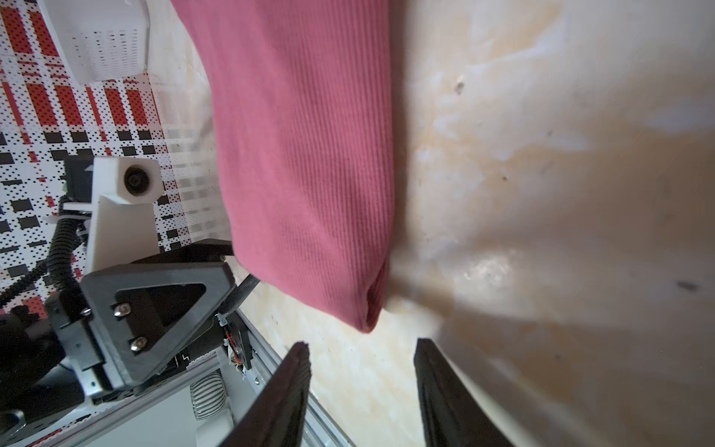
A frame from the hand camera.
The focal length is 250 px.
jaw tip to the ribbed cloth near (296,59) distance: 10.2 centimetres.
